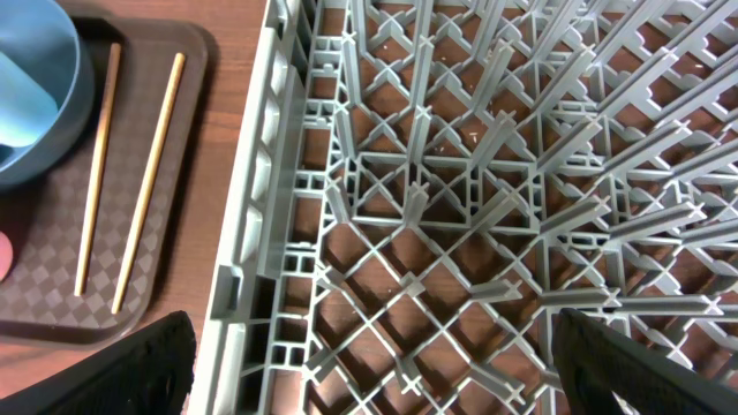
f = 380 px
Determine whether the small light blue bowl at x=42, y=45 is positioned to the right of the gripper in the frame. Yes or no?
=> No.
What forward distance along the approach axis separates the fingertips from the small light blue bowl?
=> 309 mm.
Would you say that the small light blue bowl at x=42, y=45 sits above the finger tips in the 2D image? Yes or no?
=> Yes.
